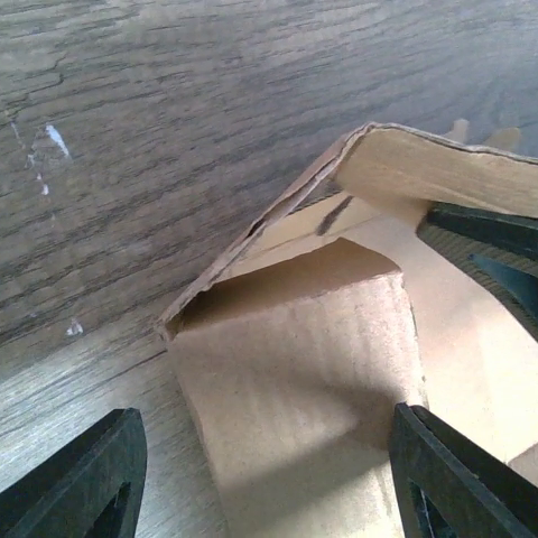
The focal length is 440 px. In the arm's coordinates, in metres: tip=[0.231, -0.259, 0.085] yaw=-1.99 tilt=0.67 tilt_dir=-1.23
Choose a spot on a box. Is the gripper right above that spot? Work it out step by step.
Box: pixel (326, 319)
Spot straight below the gripper: (268, 432)
Gap right in the image ≈ 0.007 m
Gap up in the image ≈ 0.025 m
Image right, in the arm's axes = (cos(yaw), sin(yaw)) = (cos(-1.99), sin(-1.99)) = (-0.407, -0.913)
Image up, in the arm's axes = (-sin(yaw), cos(yaw)) = (0.913, -0.407)
Move = gap right × image right + gap up × image up = 0.007 × (-0.407, -0.913) + 0.025 × (0.913, -0.407) = (0.020, -0.017) m
New position = tip + move = (0.231, -0.259) + (0.020, -0.017) = (0.251, -0.276) m
Distance to move = √(0.020² + (-0.017)²) = 0.026 m
Lined up (within 0.02 m)? 0.026 ≥ 0.02, so no
